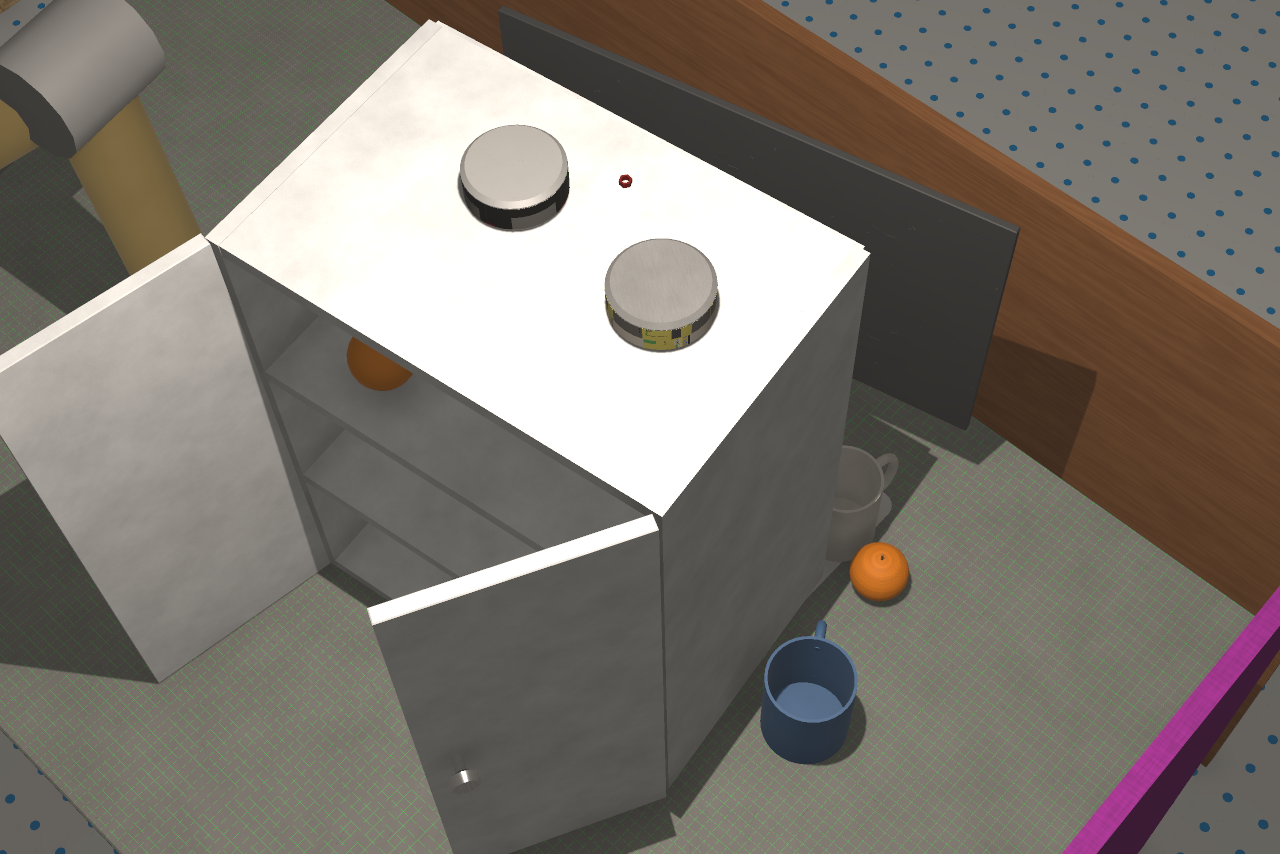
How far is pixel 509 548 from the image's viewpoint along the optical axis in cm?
166.5

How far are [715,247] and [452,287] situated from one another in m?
0.21

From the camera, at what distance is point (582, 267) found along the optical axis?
1.38 metres

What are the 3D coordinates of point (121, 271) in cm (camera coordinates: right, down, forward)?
(-60.9, -18.3, 208.9)

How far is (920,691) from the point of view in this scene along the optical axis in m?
1.79

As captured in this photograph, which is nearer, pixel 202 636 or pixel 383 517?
pixel 383 517

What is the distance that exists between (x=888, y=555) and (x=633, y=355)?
0.57 m

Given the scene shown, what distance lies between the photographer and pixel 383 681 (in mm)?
1811

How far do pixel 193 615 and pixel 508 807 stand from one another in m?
0.39

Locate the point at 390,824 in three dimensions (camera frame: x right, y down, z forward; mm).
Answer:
(-243, 387, 1733)

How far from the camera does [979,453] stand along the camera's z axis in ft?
6.35

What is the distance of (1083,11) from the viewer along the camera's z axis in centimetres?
322.5

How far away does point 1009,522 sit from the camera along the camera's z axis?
6.202 feet

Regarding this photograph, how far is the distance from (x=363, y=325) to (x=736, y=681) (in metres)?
0.60

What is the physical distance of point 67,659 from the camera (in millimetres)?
1832

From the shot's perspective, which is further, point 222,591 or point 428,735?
point 222,591

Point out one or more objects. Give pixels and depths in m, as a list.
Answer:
- can (515, 177): 1.386 m

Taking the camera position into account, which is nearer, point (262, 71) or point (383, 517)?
point (383, 517)
